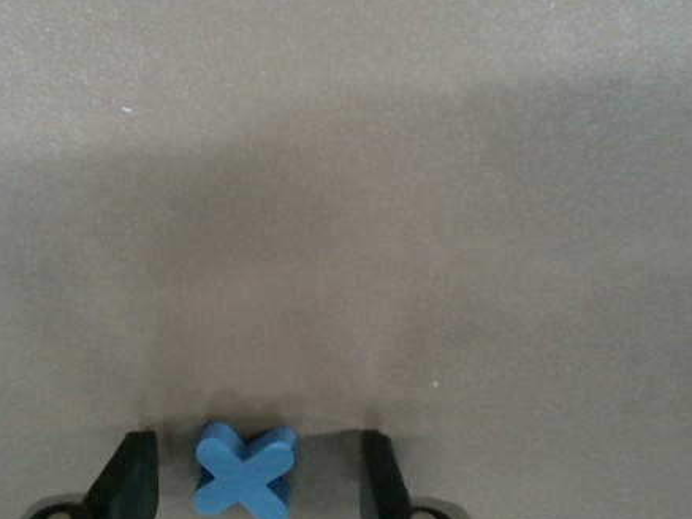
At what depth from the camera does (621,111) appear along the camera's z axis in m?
0.139

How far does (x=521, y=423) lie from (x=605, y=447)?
0.022m

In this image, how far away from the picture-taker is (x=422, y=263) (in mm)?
146

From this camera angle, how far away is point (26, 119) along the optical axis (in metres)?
0.134

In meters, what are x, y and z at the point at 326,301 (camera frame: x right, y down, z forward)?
(-0.005, 0.010, 0.148)

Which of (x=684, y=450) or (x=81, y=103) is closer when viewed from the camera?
(x=81, y=103)

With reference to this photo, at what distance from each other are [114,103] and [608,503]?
0.158 m

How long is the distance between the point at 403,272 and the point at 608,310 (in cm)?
5.0

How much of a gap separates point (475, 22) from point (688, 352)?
0.093m

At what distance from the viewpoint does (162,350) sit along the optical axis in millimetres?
149

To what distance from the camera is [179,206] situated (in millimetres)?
141

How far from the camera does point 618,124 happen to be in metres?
0.140

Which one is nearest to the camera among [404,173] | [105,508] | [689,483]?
[105,508]

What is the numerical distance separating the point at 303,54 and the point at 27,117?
0.212ft

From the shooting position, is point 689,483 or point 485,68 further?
point 689,483

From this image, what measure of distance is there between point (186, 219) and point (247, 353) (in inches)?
1.43

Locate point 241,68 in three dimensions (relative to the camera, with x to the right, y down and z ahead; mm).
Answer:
(-23, -42, 134)

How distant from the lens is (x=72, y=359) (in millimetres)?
149

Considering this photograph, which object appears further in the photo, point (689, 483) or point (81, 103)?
point (689, 483)

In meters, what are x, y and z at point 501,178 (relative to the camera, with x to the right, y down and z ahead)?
(0.035, -0.018, 0.142)

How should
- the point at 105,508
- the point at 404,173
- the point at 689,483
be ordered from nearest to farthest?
the point at 105,508 → the point at 404,173 → the point at 689,483

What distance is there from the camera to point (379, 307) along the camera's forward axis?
0.148 meters

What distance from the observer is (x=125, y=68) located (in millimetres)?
133
